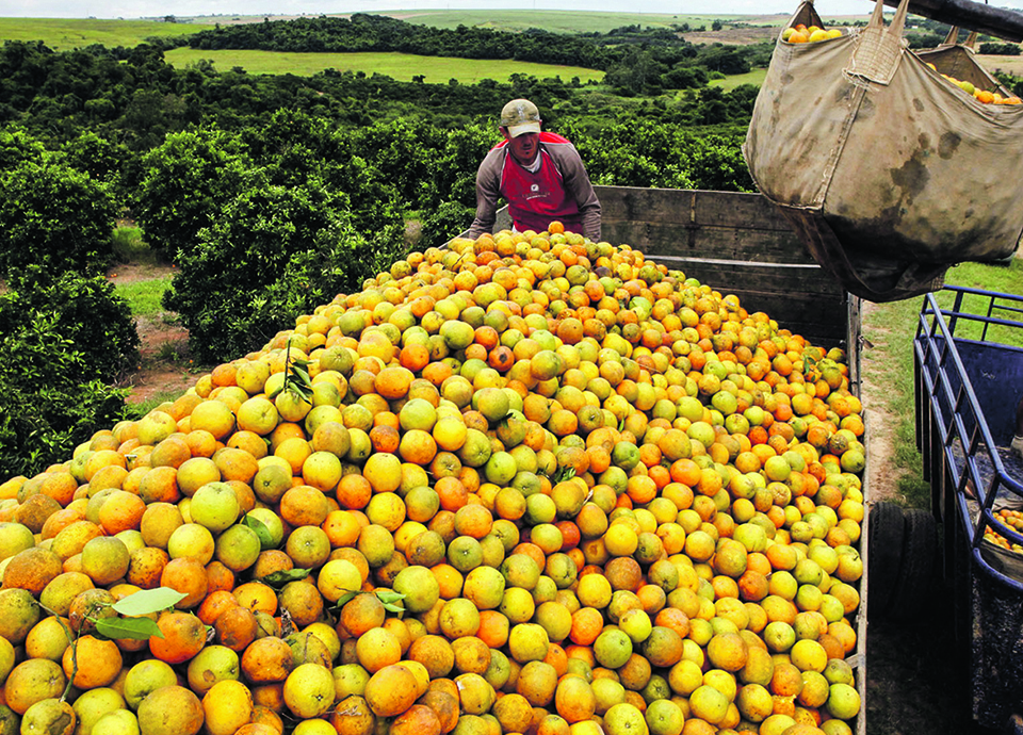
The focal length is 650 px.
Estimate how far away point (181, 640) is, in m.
1.944
